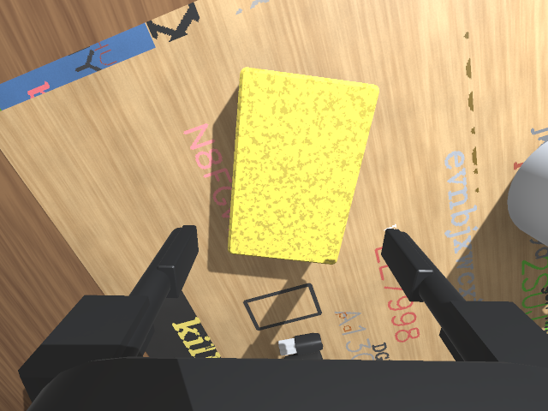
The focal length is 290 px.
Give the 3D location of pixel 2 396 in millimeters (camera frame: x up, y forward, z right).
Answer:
(-202, 308, -286)

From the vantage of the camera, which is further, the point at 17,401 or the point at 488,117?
the point at 17,401

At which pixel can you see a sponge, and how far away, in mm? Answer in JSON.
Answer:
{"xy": [296, 163], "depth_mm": 168}

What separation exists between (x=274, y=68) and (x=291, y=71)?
0.011 meters

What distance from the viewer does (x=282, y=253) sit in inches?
7.56

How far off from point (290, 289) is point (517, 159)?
0.629ft

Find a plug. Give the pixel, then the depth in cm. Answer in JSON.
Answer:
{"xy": [301, 344], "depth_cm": 25.7}

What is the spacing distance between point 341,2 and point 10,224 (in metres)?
0.282

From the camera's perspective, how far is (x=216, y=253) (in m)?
0.234

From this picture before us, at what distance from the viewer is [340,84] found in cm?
15.1

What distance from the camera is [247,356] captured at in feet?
0.920

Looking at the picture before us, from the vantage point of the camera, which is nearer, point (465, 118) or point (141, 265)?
point (465, 118)

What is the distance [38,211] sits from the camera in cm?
22.2

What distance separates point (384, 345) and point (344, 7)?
274 millimetres

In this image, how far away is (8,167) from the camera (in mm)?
208

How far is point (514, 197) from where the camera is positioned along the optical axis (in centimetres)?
20.7

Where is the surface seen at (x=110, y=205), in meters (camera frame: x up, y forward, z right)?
(0.000, 0.217, -0.121)

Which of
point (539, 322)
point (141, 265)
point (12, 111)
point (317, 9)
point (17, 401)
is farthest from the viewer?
point (17, 401)

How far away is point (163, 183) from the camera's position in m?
0.211
